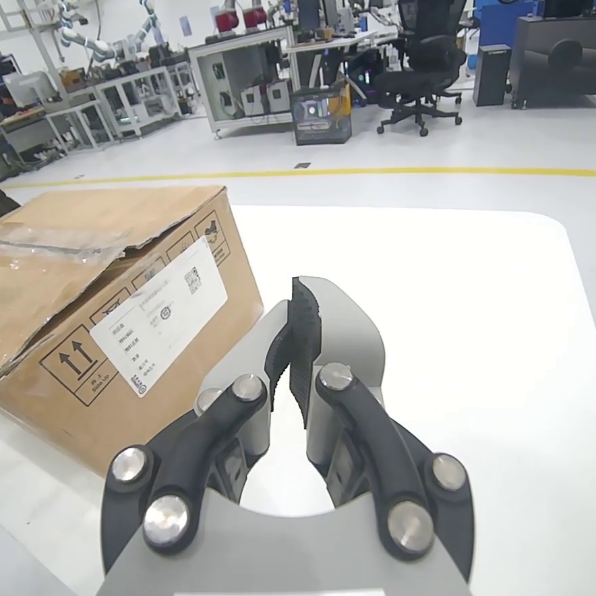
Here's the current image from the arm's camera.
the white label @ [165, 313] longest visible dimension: 12.6 cm.
